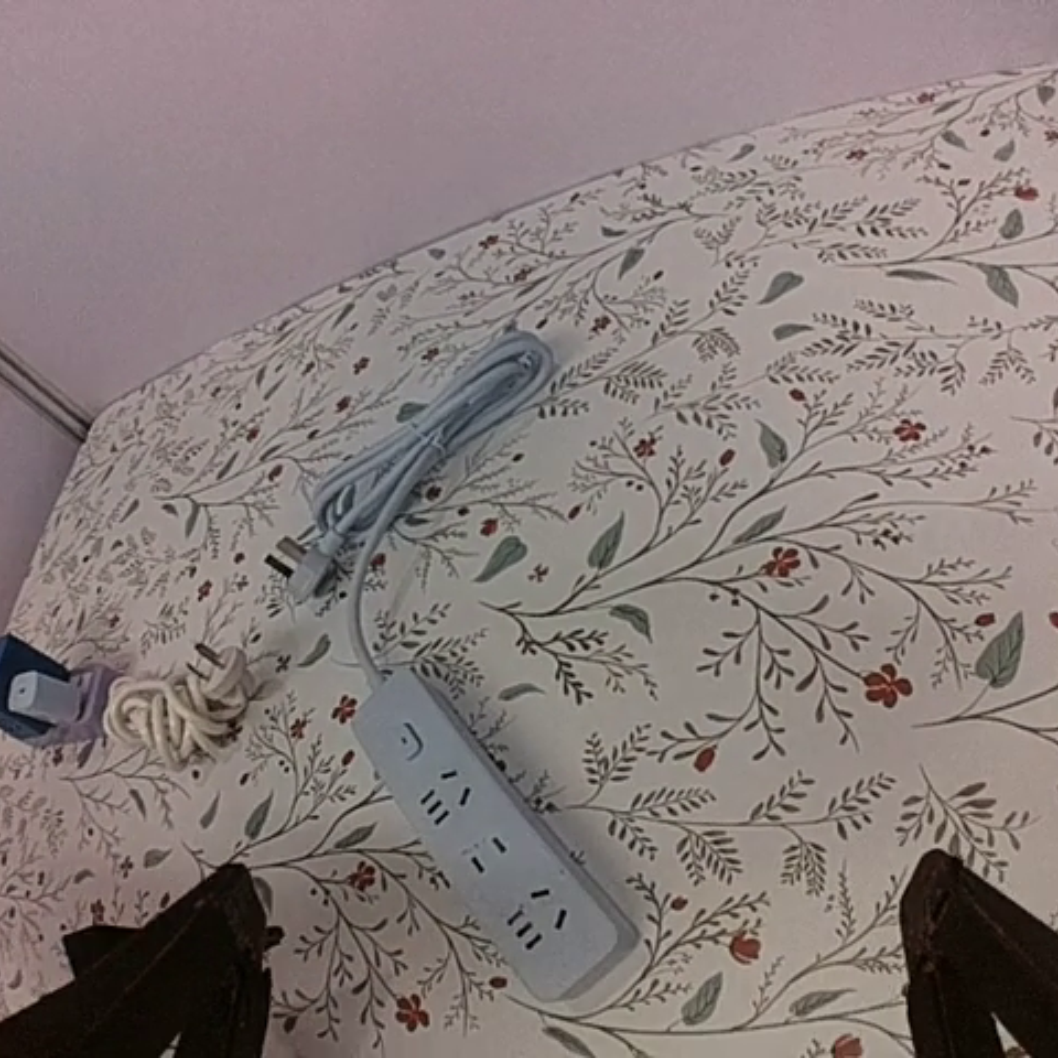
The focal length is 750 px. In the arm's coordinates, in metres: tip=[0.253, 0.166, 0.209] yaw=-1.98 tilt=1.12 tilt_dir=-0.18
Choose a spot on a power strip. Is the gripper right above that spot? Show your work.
Power strip: pixel (554, 924)
Going straight down, the gripper lands at: (811, 954)
Offset right in the picture ≈ -0.089 m
Offset up in the picture ≈ 0.020 m
Picture right, in the arm's axes = (cos(yaw), sin(yaw)) = (cos(-1.98), sin(-1.98)) = (-0.398, -0.917)
Picture up, in the arm's axes = (-sin(yaw), cos(yaw)) = (0.917, -0.398)
Move = offset right × picture right + offset up × picture up = -0.089 × (-0.398, -0.917) + 0.020 × (0.917, -0.398) = (0.054, 0.074) m
New position = tip + move = (0.253, 0.166) + (0.054, 0.074) = (0.307, 0.240) m
Distance to move = √(0.054² + 0.074²) = 0.092 m
Lined up (within 0.02 m)? 0.092 ≥ 0.02, so no
